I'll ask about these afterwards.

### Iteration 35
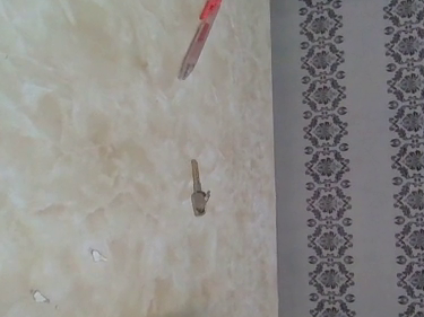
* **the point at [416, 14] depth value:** 0.709 meters

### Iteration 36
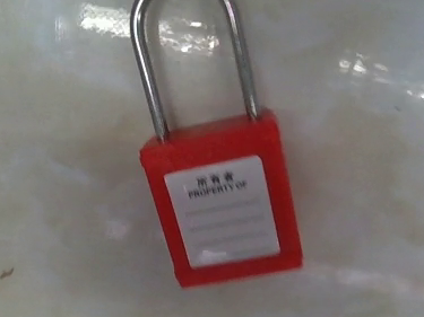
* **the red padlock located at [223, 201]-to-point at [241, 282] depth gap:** 0.029 meters
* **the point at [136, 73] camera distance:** 0.136 meters
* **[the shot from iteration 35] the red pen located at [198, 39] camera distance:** 0.443 meters
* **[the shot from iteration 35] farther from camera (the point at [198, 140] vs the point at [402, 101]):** the point at [402, 101]
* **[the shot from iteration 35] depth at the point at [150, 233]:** 0.334 meters
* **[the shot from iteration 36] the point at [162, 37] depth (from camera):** 0.132 meters
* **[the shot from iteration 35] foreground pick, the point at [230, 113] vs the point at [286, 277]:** the point at [230, 113]
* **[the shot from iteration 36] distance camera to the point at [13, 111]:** 0.142 meters
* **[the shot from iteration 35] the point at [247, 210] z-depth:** 0.552 meters
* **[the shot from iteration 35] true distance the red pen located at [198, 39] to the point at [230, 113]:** 0.107 meters
